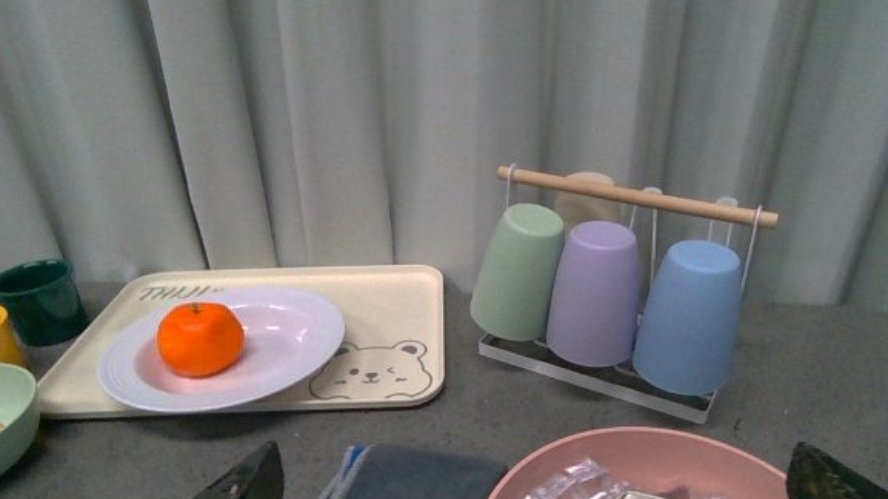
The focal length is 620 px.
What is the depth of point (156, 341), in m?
0.592
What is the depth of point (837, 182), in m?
0.670
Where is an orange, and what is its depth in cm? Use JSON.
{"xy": [202, 338], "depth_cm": 55.5}
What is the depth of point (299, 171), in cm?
68.2
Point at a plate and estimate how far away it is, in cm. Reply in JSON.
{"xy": [294, 347], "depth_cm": 62.6}
